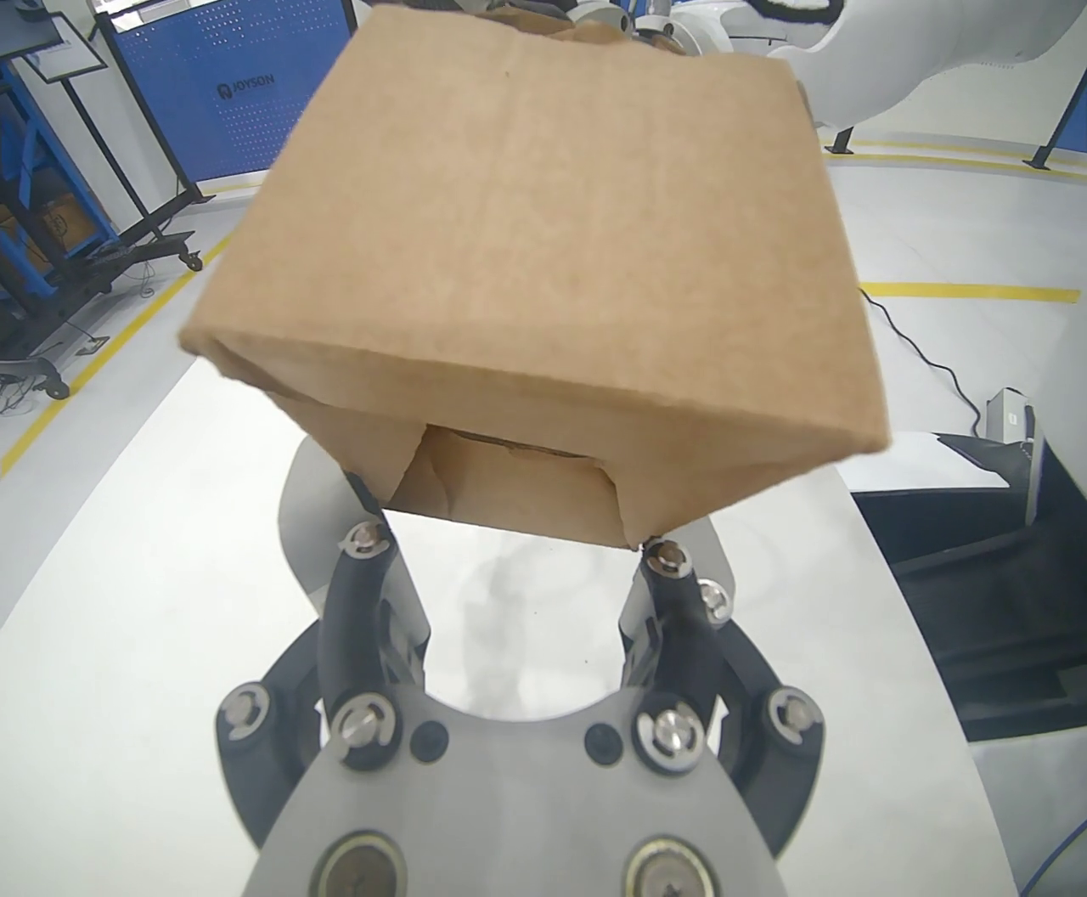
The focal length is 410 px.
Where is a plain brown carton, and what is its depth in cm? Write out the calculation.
Pixel: (553, 288)
Edges: (241, 226), (868, 332)
Apparent size = sqrt((868 - 241)**2 + (332 - 226)**2) = 636 px
Physical size ~ 8.5 cm
Depth = focal length * physical size / apparent size = 410 * 8.5 / 636 = 5.5 cm
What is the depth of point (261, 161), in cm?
261.2
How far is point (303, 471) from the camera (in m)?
0.10
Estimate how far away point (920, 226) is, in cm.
171.4
